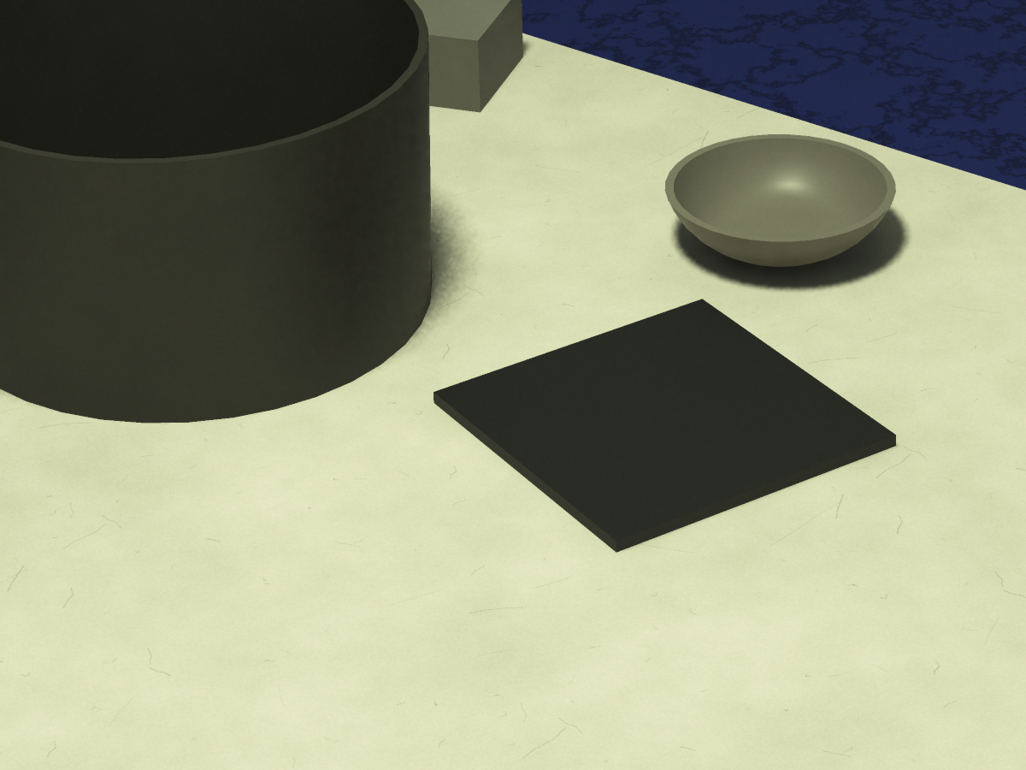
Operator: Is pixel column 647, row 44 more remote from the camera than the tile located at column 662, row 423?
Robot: yep
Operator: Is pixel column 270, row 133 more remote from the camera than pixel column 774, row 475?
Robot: yep
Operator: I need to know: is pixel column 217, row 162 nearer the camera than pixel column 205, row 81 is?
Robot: yep
